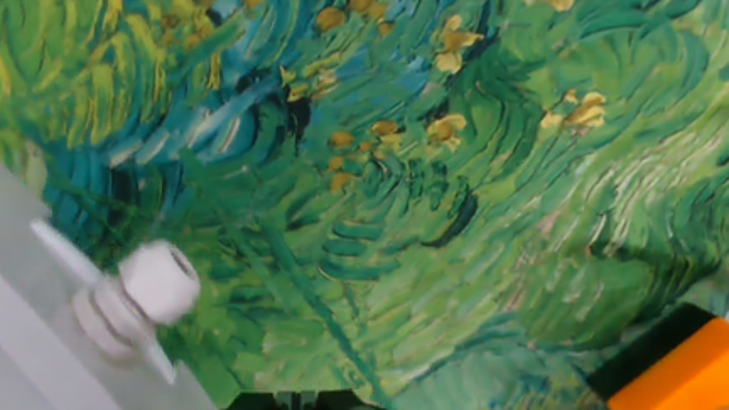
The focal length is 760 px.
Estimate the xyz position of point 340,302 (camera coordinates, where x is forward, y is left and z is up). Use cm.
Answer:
(43.7, 1.4, -5.6)

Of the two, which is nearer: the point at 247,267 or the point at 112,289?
the point at 112,289

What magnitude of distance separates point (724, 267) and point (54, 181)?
0.381 m

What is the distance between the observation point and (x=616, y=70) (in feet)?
1.425

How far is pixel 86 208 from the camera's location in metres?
0.412

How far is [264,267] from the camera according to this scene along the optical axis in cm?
42.9

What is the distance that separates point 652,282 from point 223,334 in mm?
248

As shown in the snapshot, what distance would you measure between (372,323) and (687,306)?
0.183 meters

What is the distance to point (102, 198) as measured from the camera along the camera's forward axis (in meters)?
0.412

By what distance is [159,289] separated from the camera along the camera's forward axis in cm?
26.0

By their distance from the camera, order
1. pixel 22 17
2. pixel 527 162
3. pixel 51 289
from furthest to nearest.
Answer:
1. pixel 527 162
2. pixel 22 17
3. pixel 51 289

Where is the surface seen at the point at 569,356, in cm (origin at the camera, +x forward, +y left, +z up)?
(45.6, -11.9, -8.9)

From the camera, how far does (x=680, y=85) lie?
0.440 metres

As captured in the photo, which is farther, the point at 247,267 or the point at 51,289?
the point at 247,267

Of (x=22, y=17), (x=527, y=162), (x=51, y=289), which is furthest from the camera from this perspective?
(x=527, y=162)

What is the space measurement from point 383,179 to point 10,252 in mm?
222

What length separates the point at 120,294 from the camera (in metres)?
0.261

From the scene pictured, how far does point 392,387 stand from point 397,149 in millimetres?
139

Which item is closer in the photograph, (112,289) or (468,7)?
(112,289)

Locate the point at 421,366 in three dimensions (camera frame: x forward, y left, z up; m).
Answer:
(0.447, -0.033, -0.094)

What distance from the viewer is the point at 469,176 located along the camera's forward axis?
0.434 meters

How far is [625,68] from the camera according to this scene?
0.435 metres

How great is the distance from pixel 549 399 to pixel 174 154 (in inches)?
10.20
